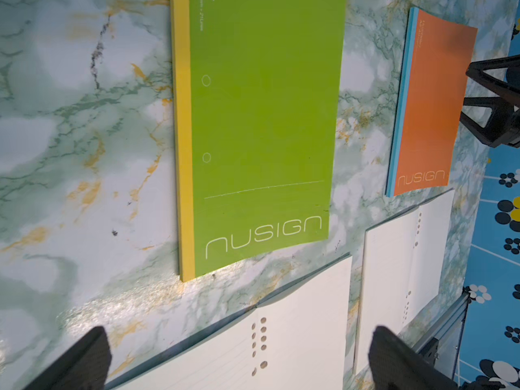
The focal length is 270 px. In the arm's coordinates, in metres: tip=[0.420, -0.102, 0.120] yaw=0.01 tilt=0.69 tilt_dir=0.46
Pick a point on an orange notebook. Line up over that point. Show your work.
Orange notebook: at (439, 42)
Going straight down, the gripper lands at: (137, 245)
Error right in the image ≈ 0.399 m
Error up in the image ≈ 0.174 m
Image right, in the arm's axes = (cos(yaw), sin(yaw)) = (cos(0.01), sin(0.01)) = (1.000, 0.010)
Image up, in the arm's axes = (-sin(yaw), cos(yaw)) = (-0.010, 1.000)
Move = error right × image right + error up × image up = 0.399 × (1.000, 0.010) + 0.174 × (-0.010, 1.000) = (0.397, 0.178) m
New position = tip + move = (0.420, -0.102) + (0.397, 0.178) = (0.817, 0.076) m
Distance to move = √(0.397² + 0.178²) = 0.435 m
Lined up already (within 0.02 m)? 0.435 ≥ 0.02, so no
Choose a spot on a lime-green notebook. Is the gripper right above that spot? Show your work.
Lime-green notebook: at (257, 10)
Going straight down, the gripper lands at: (137, 245)
Error right in the image ≈ 0.089 m
Error up in the image ≈ 0.145 m
Image right, in the arm's axes = (cos(yaw), sin(yaw)) = (cos(0.01), sin(0.01)) = (1.000, 0.010)
Image up, in the arm's axes = (-sin(yaw), cos(yaw)) = (-0.010, 1.000)
Move = error right × image right + error up × image up = 0.089 × (1.000, 0.010) + 0.145 × (-0.010, 1.000) = (0.088, 0.146) m
New position = tip + move = (0.420, -0.102) + (0.088, 0.146) = (0.508, 0.044) m
Distance to move = √(0.088² + 0.146²) = 0.170 m
Lined up (within 0.02 m)? 0.170 ≥ 0.02, so no
